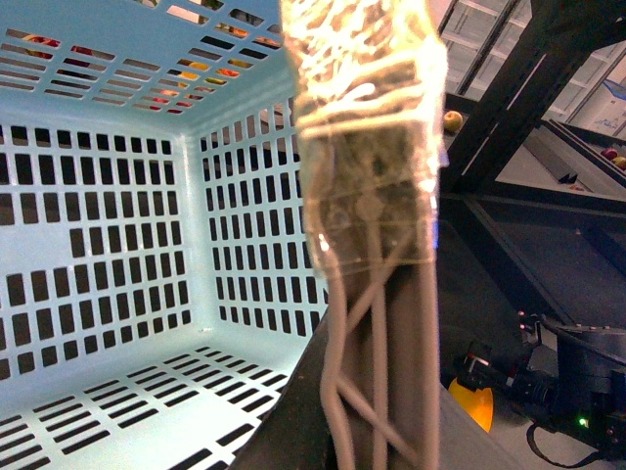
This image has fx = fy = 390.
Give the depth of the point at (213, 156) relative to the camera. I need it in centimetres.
about 33.7cm
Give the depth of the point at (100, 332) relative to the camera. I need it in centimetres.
about 29.6cm
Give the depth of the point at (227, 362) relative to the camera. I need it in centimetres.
about 30.1cm
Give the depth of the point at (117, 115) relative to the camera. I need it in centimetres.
about 30.6cm
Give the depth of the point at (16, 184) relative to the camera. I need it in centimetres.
about 26.0cm
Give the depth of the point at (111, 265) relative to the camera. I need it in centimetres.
about 31.0cm
